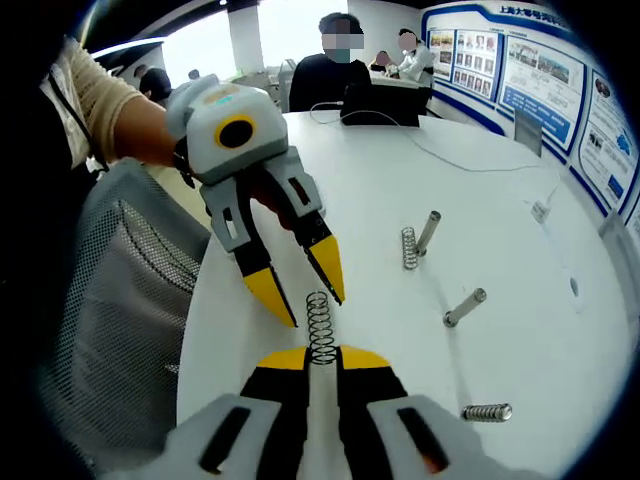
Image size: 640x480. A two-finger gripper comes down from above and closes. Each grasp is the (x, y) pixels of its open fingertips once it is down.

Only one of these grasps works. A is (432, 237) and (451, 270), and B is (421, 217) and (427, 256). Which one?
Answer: B

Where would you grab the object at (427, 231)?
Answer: [[416, 229], [436, 240]]

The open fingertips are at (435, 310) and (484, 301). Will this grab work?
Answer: Yes

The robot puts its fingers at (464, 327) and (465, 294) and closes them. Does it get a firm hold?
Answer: Yes

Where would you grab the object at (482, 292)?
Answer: [[453, 291], [472, 328]]

